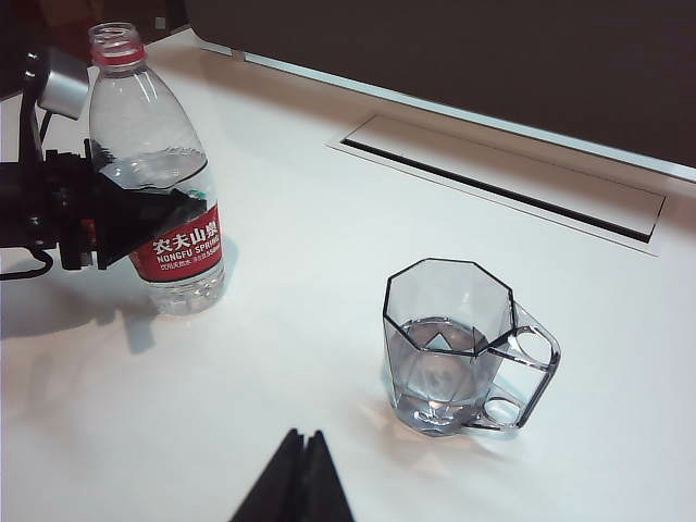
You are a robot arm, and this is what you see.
fingers to the bottle forward along the approach axis (cm):
25.5
the bottle left/right of gripper:
left
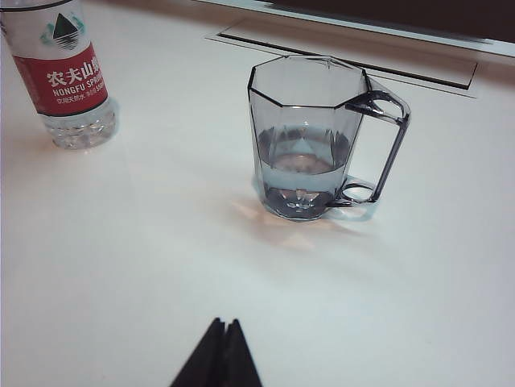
fingers to the bottle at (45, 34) forward along the approach axis (cm):
24.2
the bottle left/right of gripper:
left
